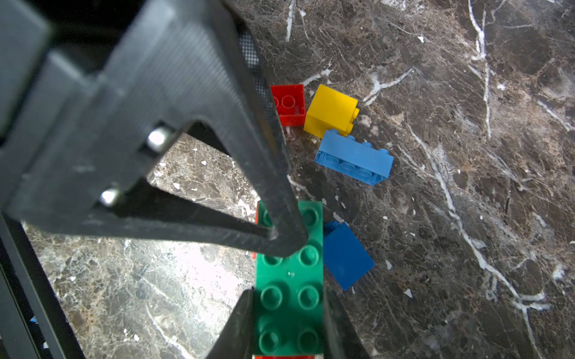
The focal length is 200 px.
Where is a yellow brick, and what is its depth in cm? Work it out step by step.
Position in the image: (332, 112)
Opposite edges: (309, 106), (353, 125)
Apparent span = sqrt((353 - 309)**2 + (125 - 106)**2) = 48 px
True span ~ 4.3 cm
Distance = focal length * true span / apparent span = 200 * 4.3 / 48 = 17.9 cm
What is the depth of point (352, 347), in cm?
6.2
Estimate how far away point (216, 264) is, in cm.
18.7
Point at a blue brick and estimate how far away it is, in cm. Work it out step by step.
Position in the image: (348, 156)
Opposite edges: (321, 143), (389, 172)
Apparent span = sqrt((389 - 321)**2 + (172 - 143)**2) = 74 px
True span ~ 6.3 cm
Distance = focal length * true span / apparent span = 200 * 6.3 / 74 = 17.0 cm
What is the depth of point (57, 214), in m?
0.05
